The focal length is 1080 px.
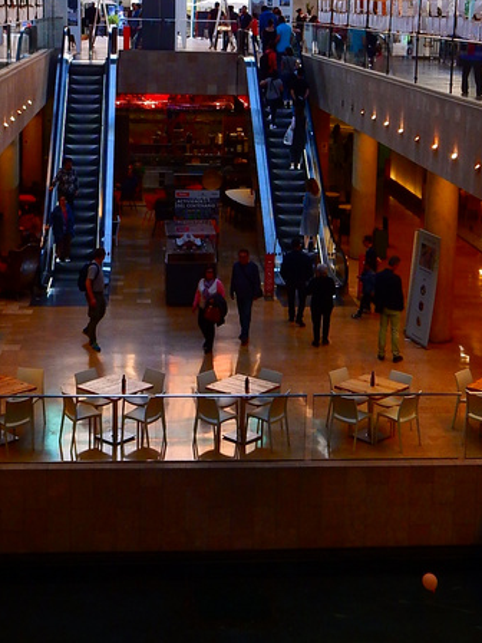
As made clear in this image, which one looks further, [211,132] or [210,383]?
[211,132]

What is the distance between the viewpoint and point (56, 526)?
1204 centimetres

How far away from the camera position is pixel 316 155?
22.0m

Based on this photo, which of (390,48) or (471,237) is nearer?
(390,48)

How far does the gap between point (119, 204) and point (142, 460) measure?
16.0 m

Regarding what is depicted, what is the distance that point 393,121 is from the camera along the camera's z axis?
1706cm

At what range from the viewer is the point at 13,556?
39.7ft

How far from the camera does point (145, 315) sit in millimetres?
17616

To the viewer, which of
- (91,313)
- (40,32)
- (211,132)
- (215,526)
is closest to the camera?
(215,526)

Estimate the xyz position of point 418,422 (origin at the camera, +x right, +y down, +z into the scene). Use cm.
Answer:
(202, 112, 1262)

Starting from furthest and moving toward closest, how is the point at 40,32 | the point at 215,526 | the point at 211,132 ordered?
1. the point at 211,132
2. the point at 40,32
3. the point at 215,526

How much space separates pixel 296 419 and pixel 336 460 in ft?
2.32

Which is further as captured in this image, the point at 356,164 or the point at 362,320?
the point at 356,164

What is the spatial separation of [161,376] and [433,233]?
5.91m

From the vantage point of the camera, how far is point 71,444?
12.1 metres

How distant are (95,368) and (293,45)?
48.0 ft

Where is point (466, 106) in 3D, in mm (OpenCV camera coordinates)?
(2804, -2653, 13191)

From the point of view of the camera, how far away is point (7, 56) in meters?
17.0

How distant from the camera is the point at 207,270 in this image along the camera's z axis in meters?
16.7

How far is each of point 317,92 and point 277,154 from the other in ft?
8.95

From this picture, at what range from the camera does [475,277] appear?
2184 centimetres

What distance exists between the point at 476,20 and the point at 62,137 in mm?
10891

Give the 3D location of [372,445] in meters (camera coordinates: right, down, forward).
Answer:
(1.48, 1.37, 12.53)
